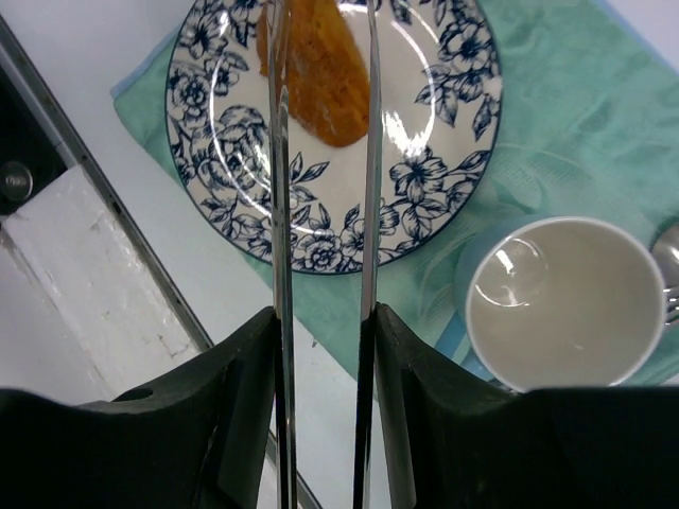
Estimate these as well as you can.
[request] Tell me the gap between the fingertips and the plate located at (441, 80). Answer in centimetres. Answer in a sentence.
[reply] Measured at the fingertips, my distance to the plate located at (441, 80) is 18.5 cm.
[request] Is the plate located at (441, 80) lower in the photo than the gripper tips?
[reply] No.
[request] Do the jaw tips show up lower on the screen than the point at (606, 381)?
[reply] No.
